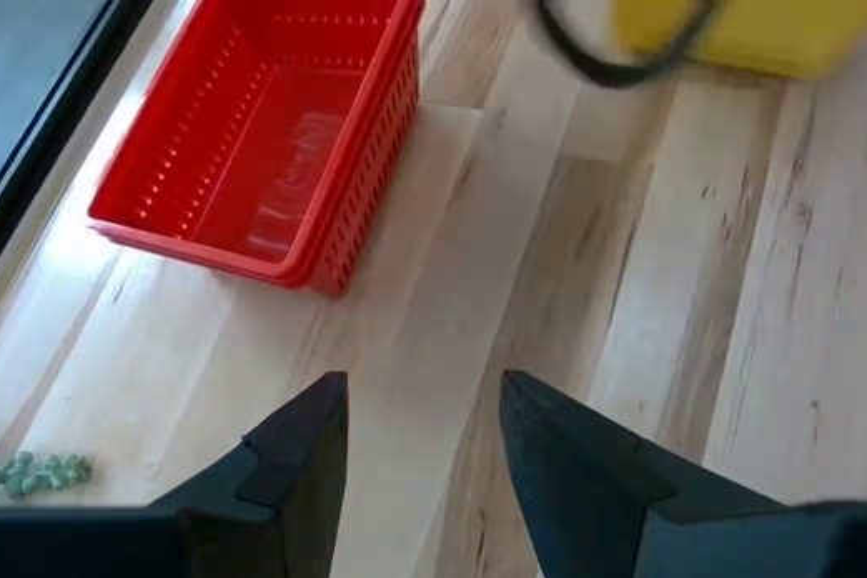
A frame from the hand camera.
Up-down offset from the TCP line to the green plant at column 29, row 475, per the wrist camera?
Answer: 0.123 m down.
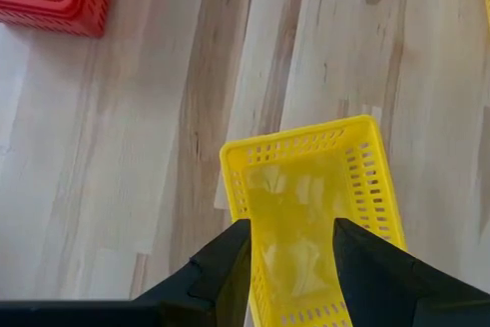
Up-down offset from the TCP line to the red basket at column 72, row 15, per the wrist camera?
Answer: 0.085 m up.
